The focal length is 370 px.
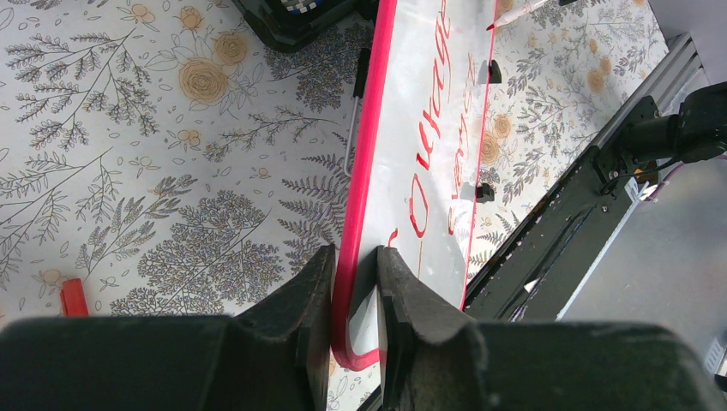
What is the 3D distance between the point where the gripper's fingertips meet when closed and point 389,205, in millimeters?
24

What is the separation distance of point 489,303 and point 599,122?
347 mm

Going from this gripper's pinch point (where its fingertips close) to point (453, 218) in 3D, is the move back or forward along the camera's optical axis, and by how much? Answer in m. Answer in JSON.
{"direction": "forward", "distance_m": 0.143}

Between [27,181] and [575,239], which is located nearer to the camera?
[27,181]

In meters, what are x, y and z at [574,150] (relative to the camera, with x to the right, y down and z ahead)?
(0.307, -0.087, 0.536)

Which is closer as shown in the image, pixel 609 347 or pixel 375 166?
pixel 609 347

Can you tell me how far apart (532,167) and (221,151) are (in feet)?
1.29

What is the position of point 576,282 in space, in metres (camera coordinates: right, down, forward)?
(0.299, 0.103, 0.518)

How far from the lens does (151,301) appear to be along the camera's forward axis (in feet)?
0.97

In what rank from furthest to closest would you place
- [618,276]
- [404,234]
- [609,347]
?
[618,276] > [404,234] > [609,347]

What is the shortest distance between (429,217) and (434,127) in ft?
0.18

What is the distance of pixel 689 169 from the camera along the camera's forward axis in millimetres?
672

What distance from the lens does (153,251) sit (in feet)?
0.97

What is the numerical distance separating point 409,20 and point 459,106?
127 millimetres

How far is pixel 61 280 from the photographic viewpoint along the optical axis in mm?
271

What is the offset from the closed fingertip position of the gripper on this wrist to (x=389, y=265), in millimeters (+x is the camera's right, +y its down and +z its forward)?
(10, -1, -32)

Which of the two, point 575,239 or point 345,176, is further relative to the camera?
point 575,239

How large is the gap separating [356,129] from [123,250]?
0.23 metres

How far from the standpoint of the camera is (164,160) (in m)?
0.30

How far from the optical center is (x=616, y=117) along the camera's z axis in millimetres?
585

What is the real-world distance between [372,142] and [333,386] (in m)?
0.30

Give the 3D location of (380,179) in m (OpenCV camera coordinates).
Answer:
(0.006, -0.012, 0.143)

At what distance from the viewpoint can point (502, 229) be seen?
0.47m

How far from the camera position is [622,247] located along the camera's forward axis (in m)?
0.57

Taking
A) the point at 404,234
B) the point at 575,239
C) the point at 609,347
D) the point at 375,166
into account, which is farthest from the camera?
the point at 575,239

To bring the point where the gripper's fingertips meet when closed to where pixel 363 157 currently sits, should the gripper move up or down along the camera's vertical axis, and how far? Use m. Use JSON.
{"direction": "up", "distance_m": 0.038}

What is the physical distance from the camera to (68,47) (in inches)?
11.01
